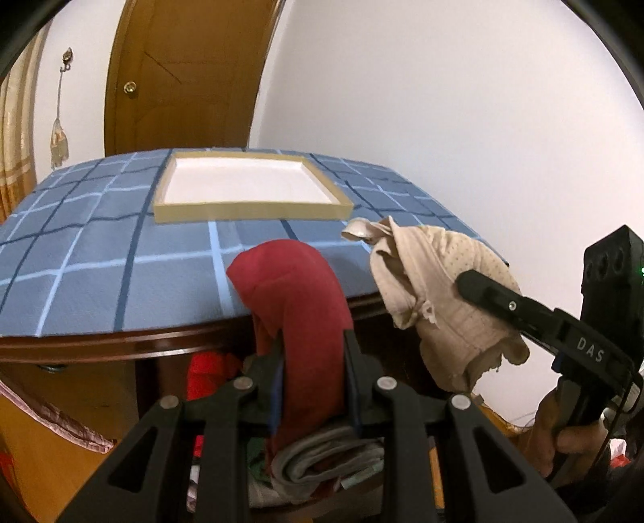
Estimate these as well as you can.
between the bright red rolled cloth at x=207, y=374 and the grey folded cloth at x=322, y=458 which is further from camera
bright red rolled cloth

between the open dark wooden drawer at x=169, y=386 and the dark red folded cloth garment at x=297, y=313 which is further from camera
open dark wooden drawer

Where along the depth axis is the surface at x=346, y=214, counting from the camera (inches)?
15.5

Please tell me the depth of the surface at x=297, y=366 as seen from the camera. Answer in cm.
9.5

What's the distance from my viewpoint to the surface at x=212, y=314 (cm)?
20.2

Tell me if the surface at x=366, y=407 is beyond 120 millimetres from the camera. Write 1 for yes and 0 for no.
0

